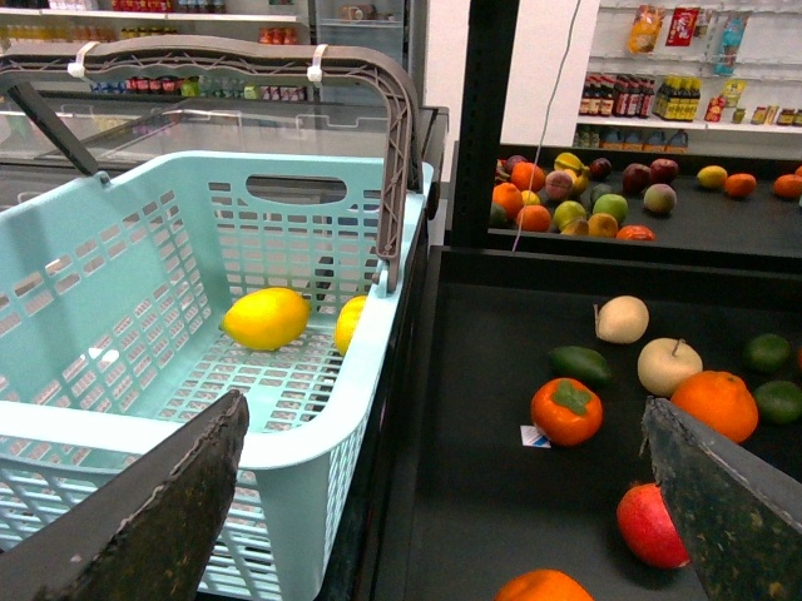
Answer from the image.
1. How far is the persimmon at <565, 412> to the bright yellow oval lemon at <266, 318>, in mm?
376 mm
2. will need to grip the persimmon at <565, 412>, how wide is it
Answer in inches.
3.3 in
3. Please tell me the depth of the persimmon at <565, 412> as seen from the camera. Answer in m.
0.614 m
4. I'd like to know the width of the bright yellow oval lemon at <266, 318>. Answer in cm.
6.8 cm
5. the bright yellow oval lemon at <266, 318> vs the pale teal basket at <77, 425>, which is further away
The bright yellow oval lemon
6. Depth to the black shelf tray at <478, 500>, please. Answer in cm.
56.6 cm
